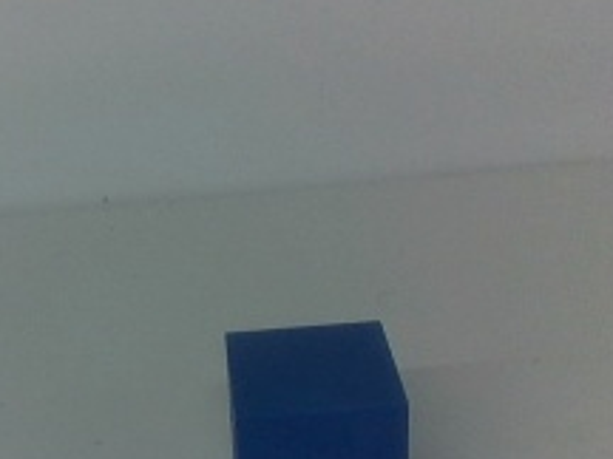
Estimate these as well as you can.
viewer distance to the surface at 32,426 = 46.3 cm
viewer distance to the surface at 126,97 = 61.1 cm
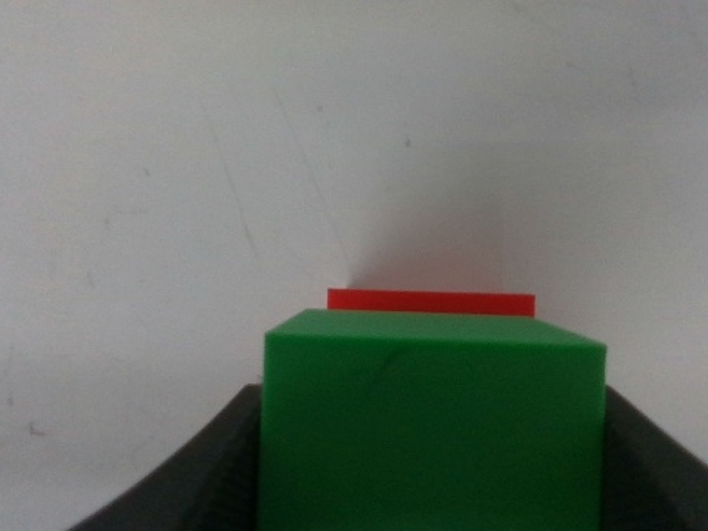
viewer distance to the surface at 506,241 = 20.6 cm
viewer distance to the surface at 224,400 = 20.6 cm
